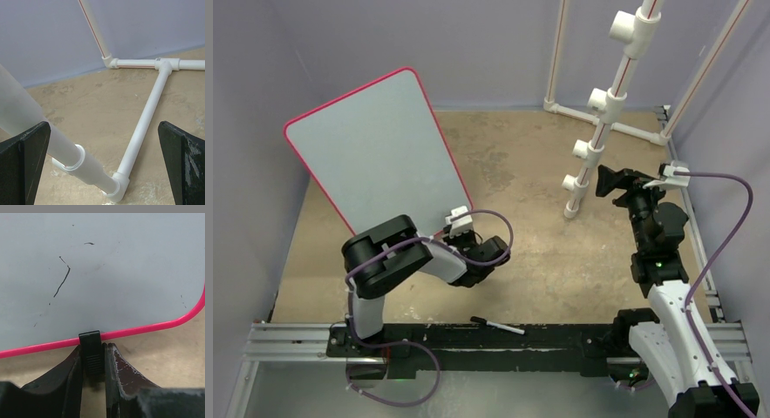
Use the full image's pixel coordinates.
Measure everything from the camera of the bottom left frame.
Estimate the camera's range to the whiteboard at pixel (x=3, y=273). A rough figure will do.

10cm.

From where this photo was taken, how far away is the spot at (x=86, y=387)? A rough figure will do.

14cm.

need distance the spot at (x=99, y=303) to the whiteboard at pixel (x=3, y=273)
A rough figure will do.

5cm.

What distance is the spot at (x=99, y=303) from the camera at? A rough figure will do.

11cm.

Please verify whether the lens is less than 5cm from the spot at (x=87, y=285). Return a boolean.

False

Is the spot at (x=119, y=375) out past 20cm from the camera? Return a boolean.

False

